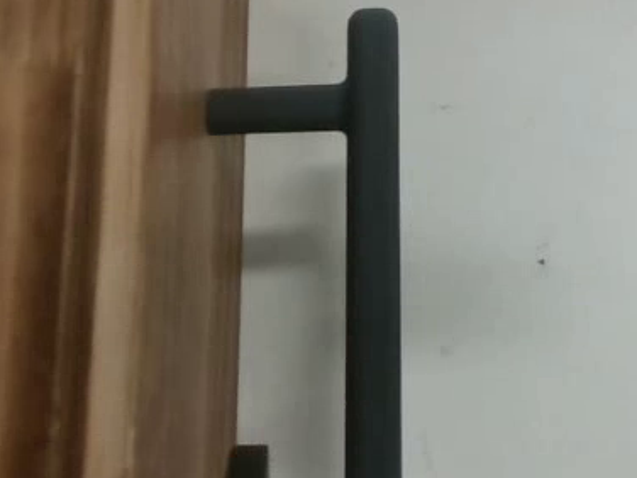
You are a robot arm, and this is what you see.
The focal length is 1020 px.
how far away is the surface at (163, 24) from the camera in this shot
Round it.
Approx. 0.26 m
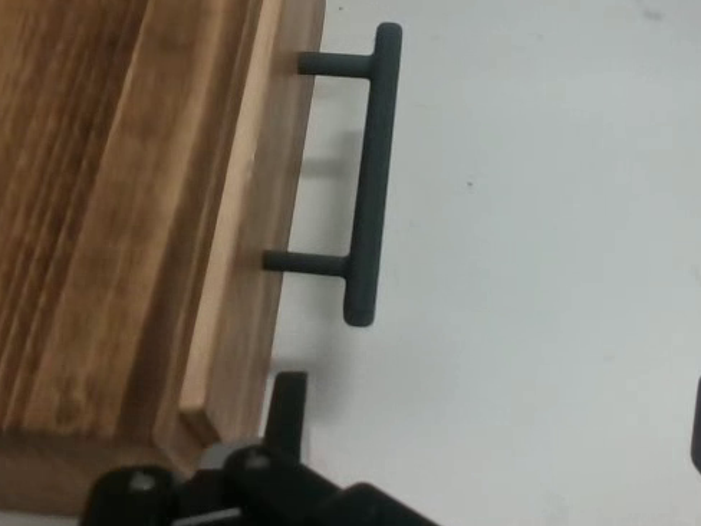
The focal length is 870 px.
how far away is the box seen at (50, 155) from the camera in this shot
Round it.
Approx. 0.37 m
